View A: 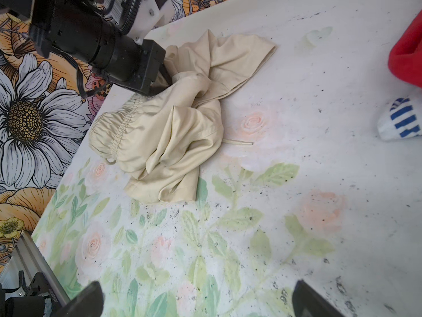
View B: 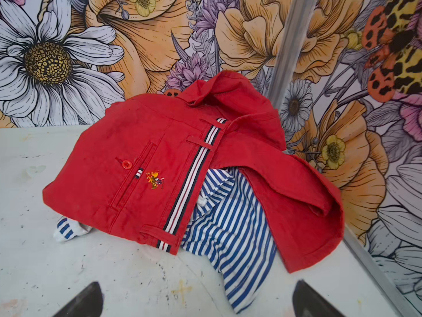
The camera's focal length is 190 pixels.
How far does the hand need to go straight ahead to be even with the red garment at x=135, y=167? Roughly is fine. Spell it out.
Eight inches.
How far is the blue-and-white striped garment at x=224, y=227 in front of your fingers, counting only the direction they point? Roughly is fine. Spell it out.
Six inches.
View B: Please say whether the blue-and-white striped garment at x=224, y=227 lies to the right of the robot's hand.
Yes.
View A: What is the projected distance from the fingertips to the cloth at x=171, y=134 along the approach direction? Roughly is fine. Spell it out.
Eight inches.
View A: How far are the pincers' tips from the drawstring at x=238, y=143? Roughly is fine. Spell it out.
Nine inches.
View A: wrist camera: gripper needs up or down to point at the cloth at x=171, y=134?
Up.
